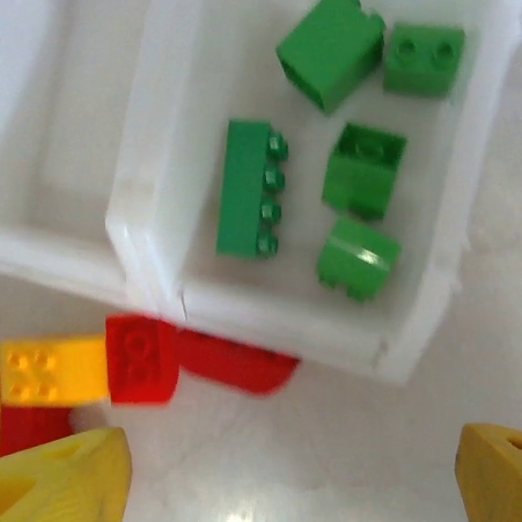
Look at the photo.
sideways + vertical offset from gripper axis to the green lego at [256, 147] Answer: left by 1.5 centimeters, up by 3.5 centimeters
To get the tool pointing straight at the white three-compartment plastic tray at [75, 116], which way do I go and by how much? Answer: left by 12.4 centimeters, up by 4.2 centimeters
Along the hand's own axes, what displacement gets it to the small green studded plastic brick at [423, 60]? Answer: right by 5.8 centimeters, up by 7.1 centimeters, forward by 15.0 centimeters
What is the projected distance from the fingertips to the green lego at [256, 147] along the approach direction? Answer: approx. 14.5 centimeters
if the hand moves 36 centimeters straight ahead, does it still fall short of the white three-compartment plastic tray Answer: no
